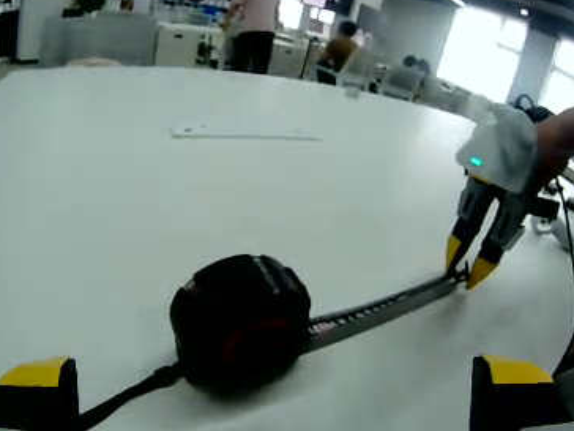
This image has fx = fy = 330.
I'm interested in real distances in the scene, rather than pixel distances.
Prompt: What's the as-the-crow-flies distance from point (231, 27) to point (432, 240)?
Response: Roughly 2950 mm

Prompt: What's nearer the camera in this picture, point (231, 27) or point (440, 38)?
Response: Point (231, 27)

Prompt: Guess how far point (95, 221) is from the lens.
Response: Roughly 303 mm

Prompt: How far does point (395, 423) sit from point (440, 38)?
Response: Roughly 6256 mm

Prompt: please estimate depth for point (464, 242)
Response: Roughly 348 mm

